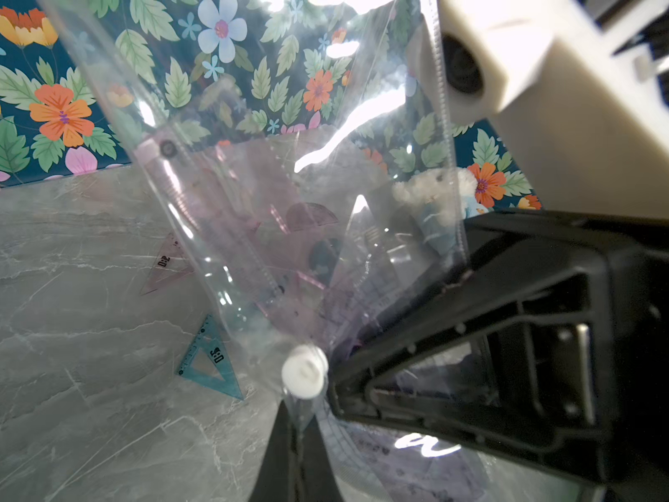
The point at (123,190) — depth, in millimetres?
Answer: 407 millimetres
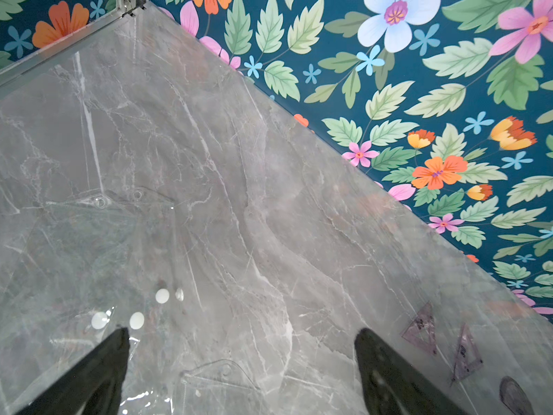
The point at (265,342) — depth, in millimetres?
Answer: 254 millimetres
